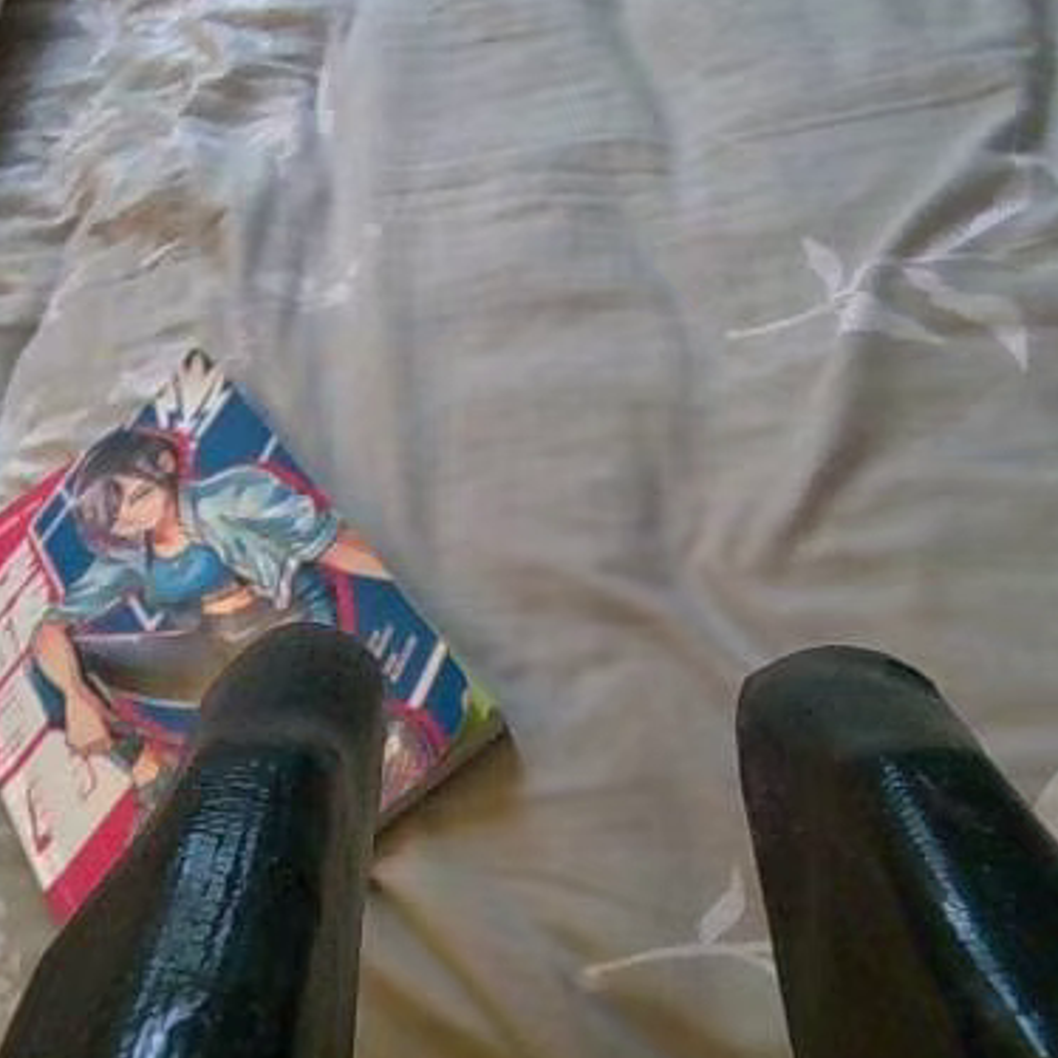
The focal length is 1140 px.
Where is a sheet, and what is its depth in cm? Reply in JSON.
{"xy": [728, 312], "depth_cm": 38.6}
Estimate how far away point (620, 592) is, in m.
0.35
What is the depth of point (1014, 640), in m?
0.30
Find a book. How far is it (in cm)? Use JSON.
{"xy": [86, 618], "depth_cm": 39.7}
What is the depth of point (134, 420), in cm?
44.0
